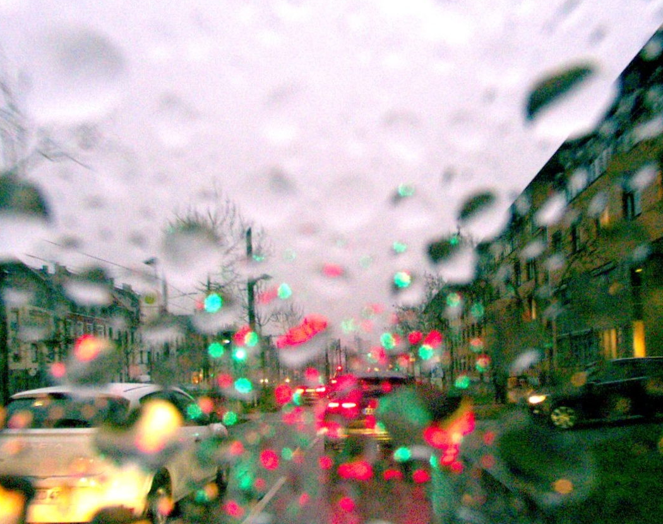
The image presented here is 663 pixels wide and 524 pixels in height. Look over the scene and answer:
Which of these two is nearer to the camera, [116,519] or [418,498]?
[116,519]

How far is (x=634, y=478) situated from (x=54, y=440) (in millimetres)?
6175

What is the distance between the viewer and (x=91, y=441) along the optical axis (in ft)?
16.2

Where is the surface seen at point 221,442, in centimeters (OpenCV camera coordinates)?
(-147, 238, 798)

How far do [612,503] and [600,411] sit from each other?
321 inches

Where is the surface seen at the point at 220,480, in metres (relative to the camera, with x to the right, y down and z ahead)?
(-1.44, 2.79, 7.62)

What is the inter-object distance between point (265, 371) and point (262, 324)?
2585 mm

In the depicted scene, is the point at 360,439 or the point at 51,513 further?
the point at 360,439

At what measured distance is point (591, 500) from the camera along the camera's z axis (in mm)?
5882

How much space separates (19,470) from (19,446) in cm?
19

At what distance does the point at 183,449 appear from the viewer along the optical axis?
20.9 feet

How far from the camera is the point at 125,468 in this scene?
196 inches

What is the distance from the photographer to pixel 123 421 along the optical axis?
17.5 ft

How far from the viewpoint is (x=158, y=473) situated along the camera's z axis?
5645 millimetres

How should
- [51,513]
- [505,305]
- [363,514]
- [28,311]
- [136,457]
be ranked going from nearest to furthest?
1. [51,513]
2. [136,457]
3. [363,514]
4. [505,305]
5. [28,311]

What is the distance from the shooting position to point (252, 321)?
3397 cm

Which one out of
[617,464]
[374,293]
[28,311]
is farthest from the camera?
[28,311]

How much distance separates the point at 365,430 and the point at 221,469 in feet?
8.18

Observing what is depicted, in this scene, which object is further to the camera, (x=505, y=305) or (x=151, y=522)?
(x=505, y=305)

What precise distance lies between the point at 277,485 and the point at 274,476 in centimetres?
46

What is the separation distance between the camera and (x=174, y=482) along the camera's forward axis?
610cm

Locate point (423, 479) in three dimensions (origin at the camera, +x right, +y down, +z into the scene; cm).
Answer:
(145, 338, 919)

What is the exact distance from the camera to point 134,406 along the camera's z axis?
17.7ft
